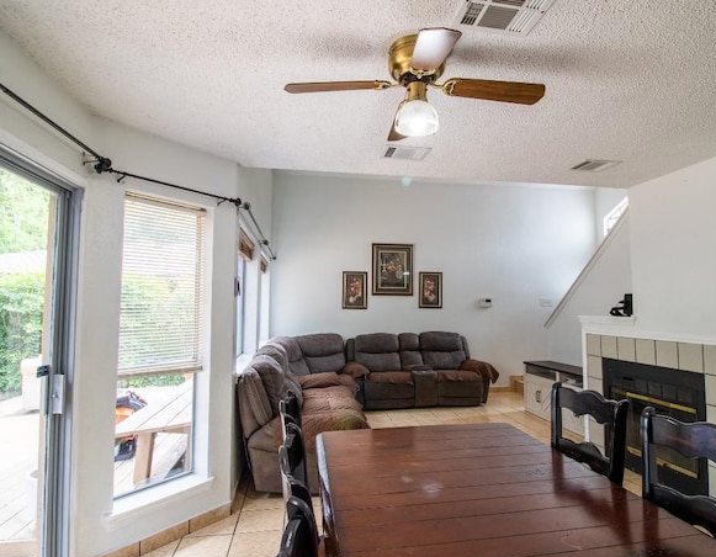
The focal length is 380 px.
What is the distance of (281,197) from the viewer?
599cm

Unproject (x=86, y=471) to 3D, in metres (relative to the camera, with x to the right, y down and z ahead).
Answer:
(-1.42, 1.01, 1.91)

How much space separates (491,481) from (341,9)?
1.79m

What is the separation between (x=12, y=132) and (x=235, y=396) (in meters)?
2.01

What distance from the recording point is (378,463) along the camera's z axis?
158 cm

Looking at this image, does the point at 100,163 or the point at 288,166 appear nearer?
the point at 100,163

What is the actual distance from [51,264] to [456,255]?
563 cm

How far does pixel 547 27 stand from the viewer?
4.60ft

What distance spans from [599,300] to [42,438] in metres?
5.75

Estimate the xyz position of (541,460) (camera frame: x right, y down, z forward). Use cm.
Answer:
(79, 79, 165)

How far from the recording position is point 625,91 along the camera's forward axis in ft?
6.02

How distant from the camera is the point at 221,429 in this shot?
2.54 metres

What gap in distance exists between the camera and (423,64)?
1.38 metres

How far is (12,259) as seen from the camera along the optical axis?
1.59m

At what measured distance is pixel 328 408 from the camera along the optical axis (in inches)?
132

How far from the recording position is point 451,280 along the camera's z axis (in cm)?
641

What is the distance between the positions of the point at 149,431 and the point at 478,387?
434cm

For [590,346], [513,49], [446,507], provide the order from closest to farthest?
1. [446,507]
2. [513,49]
3. [590,346]

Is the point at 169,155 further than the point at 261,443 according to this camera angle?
No

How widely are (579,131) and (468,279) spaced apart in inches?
171

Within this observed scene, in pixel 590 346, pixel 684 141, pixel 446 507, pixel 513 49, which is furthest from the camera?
pixel 590 346

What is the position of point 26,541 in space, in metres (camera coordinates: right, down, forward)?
(-1.62, 1.28, 1.76)
